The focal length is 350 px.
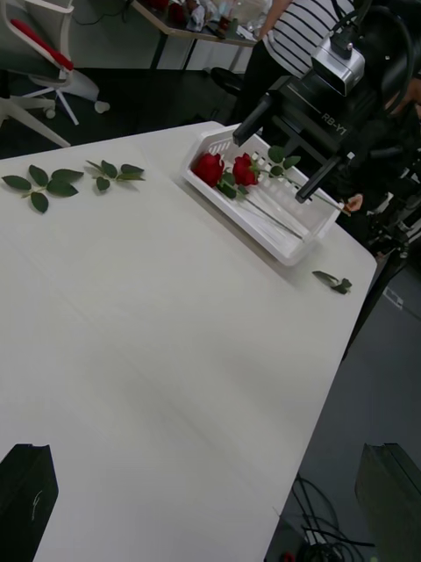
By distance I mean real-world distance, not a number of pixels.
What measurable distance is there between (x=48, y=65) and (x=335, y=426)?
2.048m

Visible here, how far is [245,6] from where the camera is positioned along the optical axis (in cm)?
248.5

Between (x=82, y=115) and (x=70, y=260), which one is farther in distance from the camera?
(x=82, y=115)

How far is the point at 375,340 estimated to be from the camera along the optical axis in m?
2.196

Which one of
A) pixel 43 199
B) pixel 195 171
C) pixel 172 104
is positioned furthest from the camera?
pixel 172 104

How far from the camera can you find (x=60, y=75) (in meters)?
1.490

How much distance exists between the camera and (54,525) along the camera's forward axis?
0.351 metres

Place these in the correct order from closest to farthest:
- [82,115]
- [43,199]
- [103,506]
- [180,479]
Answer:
1. [103,506]
2. [180,479]
3. [43,199]
4. [82,115]

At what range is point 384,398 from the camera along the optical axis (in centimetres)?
189.4

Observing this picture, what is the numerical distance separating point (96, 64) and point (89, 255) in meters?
2.650

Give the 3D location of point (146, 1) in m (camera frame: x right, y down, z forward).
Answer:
(-0.328, -1.469, 1.784)

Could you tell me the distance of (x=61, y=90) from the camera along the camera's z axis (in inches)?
86.21

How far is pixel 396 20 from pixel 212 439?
0.530 meters

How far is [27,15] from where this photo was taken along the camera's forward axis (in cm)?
157.6

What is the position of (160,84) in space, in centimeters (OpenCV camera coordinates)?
(-42.9, -173.9, 302.1)

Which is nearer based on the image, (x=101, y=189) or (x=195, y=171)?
(x=101, y=189)

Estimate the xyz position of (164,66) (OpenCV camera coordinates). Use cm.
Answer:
(-41.9, -204.2, 323.8)

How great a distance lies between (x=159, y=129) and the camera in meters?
2.523

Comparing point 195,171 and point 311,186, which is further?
point 195,171

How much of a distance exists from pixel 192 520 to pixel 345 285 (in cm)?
67.5

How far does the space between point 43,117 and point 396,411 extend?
2587 mm

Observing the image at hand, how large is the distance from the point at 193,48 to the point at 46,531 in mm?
3937

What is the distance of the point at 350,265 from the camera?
39.64 inches
